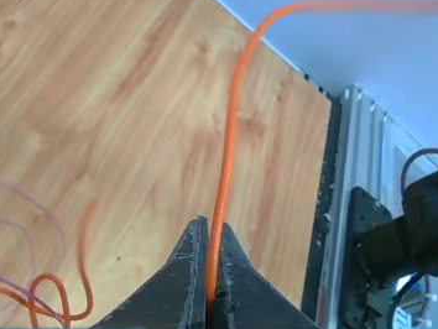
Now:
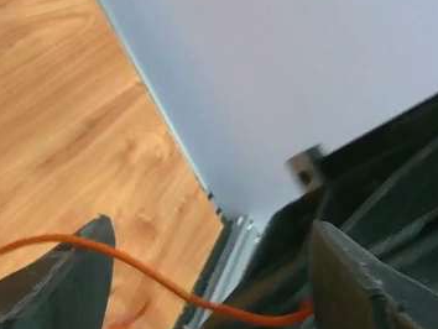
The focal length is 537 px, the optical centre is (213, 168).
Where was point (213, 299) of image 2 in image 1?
[346, 180]
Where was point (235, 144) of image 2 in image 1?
[313, 11]
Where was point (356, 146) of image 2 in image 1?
moved
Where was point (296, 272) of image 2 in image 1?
moved
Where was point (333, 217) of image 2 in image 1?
moved
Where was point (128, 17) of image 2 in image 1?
out of view
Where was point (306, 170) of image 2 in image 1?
moved
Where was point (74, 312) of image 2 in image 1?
on the gripper
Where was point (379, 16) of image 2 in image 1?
out of view
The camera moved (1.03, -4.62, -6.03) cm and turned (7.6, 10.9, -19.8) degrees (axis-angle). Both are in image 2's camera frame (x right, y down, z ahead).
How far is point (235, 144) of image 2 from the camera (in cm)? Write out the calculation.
Same point in image 1: (313, 11)
Lens distortion: small
Corrected for the turn = (313, 11) rotated by (-7.6, -10.9, 19.8) degrees = (243, 111)
Shift in y = 111 - 144 = -33 px
Pixels from centre = 111 - 168 = -57 px
Depth = (focal length * move down - pixels from centre * move ahead) / shift = (537 * (-4.62) - (-57) * (-6.03)) / (-33) = (-2480.94 - 343.71) / (-33) = -2824.65 / (-33) = 85.6 cm
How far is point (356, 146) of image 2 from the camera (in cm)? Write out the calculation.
Same point in image 1: it moved, so can't triangulate
Estimated depth: about 20.2 cm
